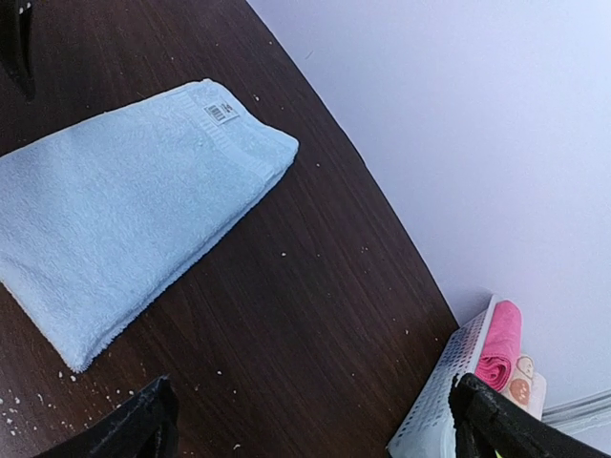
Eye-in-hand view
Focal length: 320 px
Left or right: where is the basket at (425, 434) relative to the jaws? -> right
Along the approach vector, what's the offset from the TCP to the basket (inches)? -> 4.1
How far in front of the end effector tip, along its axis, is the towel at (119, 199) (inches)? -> 6.6
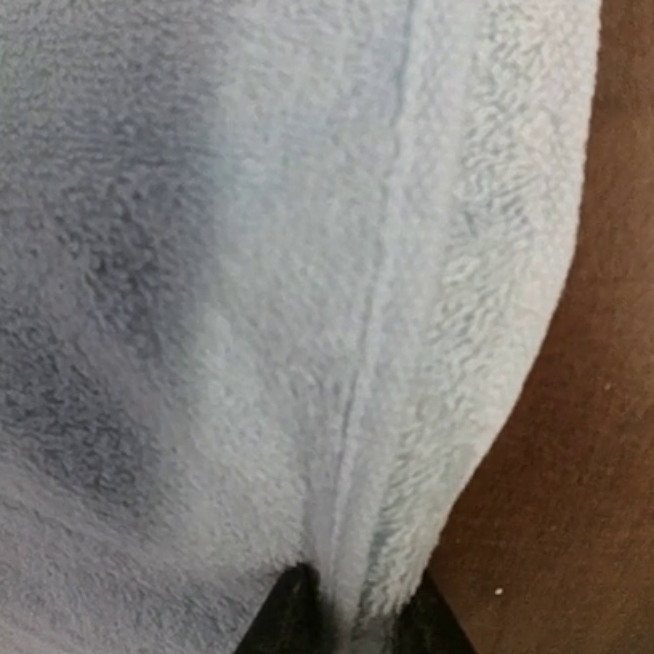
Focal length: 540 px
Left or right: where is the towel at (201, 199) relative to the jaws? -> left
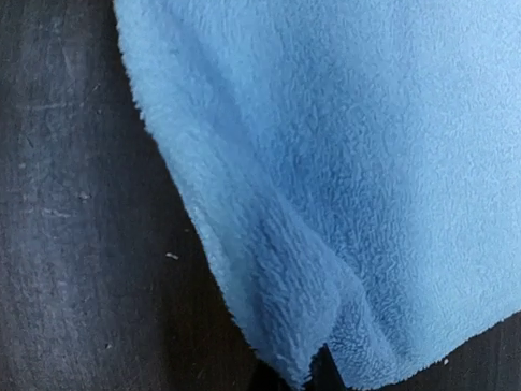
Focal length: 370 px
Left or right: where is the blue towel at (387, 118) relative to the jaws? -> right
